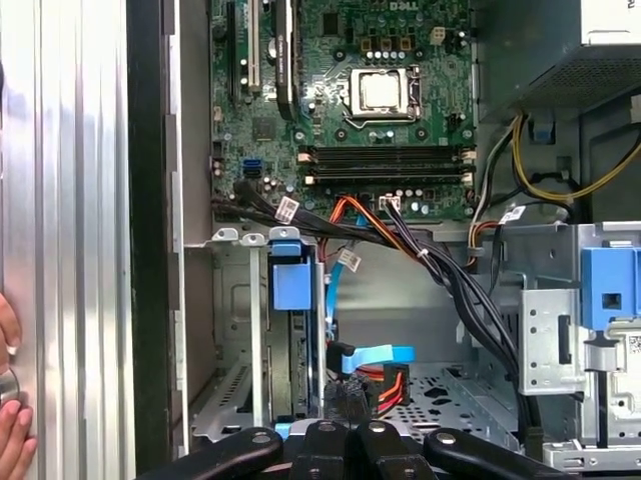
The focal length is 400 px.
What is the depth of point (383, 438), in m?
0.107
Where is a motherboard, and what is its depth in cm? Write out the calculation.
Pixel: (342, 97)
Edges: (211, 110), (472, 110)
Size in pixels = 472 - 211 = 261 px
Actual size ~ 24.4 cm
Depth = focal length * actual size / size in pixels = 400 * 24.4 / 261 = 37.4 cm
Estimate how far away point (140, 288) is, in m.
0.211
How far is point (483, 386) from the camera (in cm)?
35.3
